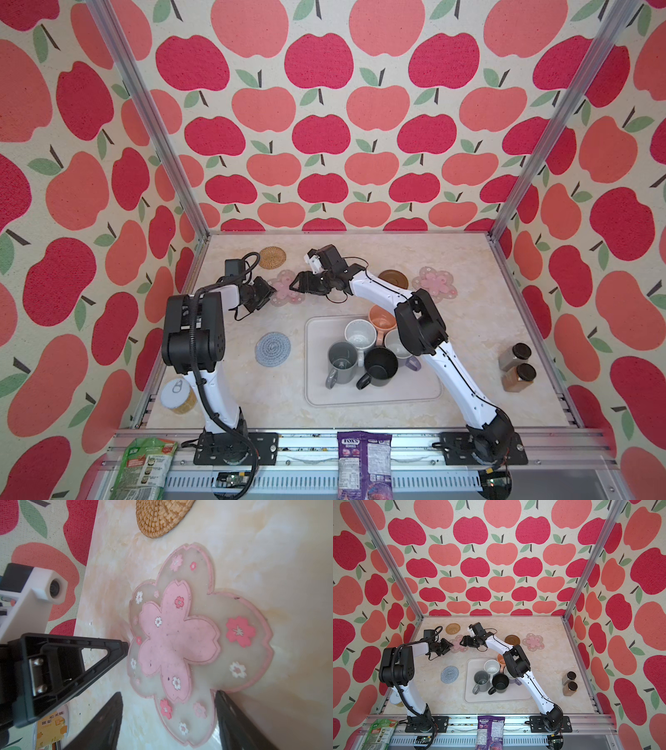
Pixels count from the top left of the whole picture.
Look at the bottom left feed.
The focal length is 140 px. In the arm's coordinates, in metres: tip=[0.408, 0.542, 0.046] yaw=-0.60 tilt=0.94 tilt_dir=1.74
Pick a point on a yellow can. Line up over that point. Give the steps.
Yellow can: at (51, 726)
Where the gripper would land: (189, 692)
Error right in the picture ≈ -0.391 m
Error up in the picture ≈ -0.150 m
Picture right, in the arm's axes = (cos(yaw), sin(yaw)) = (cos(-0.60), sin(-0.60)) = (0.825, -0.565)
Picture up, in the arm's axes = (-sin(yaw), cos(yaw)) = (0.565, 0.825)
Move = error right * picture right + error up * picture up = -0.391 * (0.825, -0.565) + (-0.150) * (0.565, 0.825) = (-0.407, 0.097) m
Goal = tip + move = (0.408, 0.542) + (-0.407, 0.097) = (0.001, 0.639) m
Length of the move = sqrt((-0.407)^2 + 0.097^2) = 0.418 m
Lined up to begin with (within 0.02 m)? 0.418 >= 0.02, so no
